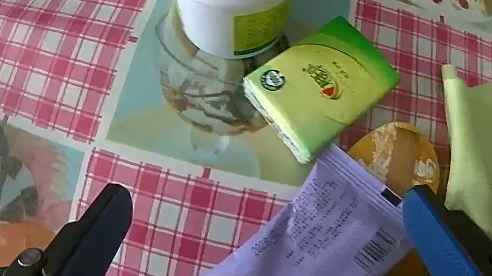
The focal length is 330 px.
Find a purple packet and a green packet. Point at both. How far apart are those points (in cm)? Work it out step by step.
Purple packet: pixel (298, 275), depth ≈ 12.9 cm
Green packet: pixel (313, 89), depth ≈ 14.9 cm
Difference in the image plane ≈ 8.1 cm
Depth difference = 14.9 - 12.9 = 2.0 cm
Straight-line distance = √(difference in the image plane² + depth difference²) = √(8.1² + 2.0²) = 8.3 cm
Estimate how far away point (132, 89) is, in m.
0.164
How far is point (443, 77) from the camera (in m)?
0.178
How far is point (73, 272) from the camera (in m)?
0.066
